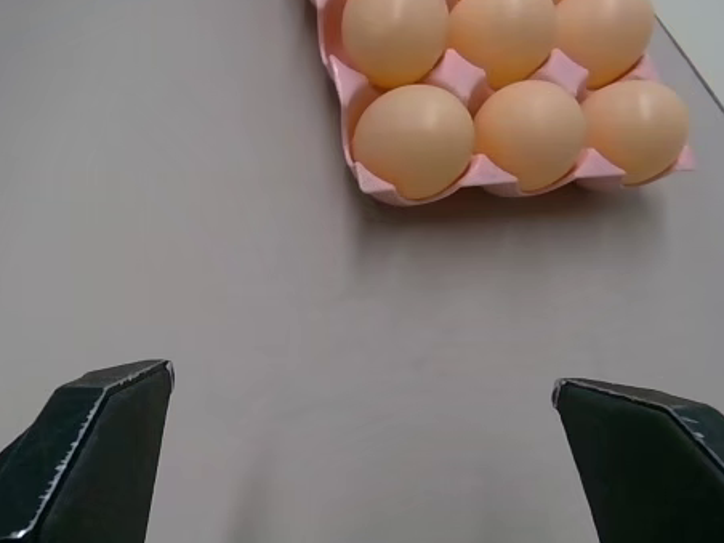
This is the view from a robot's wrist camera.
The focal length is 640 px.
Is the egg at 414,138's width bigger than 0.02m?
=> yep
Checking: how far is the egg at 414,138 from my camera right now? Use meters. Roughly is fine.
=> In this image, the depth of the egg at 414,138 is roughly 0.22m.
